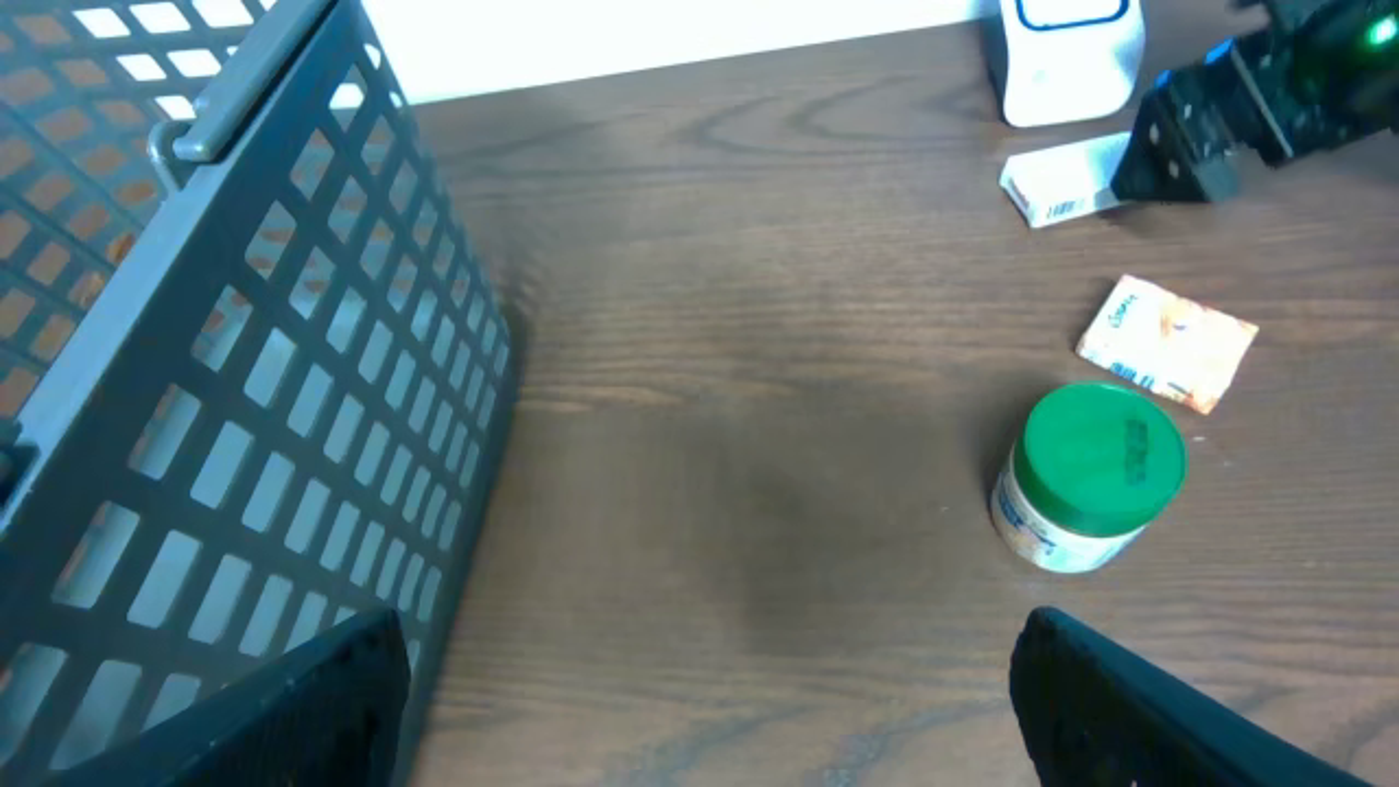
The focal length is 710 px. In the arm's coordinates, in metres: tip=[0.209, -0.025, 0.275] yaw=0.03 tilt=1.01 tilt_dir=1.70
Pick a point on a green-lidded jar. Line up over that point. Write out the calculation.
Green-lidded jar: at (1089, 479)
Going straight down, the gripper lands at: (790, 777)
Error right in the picture ≈ 0.137 m
Error up in the picture ≈ 0.108 m
Picture right, in the arm's axes = (cos(yaw), sin(yaw)) = (cos(0.03), sin(0.03)) = (1.000, 0.030)
Picture up, in the arm's axes = (-sin(yaw), cos(yaw)) = (-0.030, 1.000)
Move = error right × picture right + error up × picture up = 0.137 × (1.000, 0.030) + 0.108 × (-0.030, 1.000) = (0.134, 0.112) m
Target = tip + move = (0.209, -0.025) + (0.134, 0.112) = (0.343, 0.087) m
Length of the move = √(0.134² + 0.112²) = 0.175 m
Lined up to begin with (within 0.02 m)? 0.175 ≥ 0.02, so no
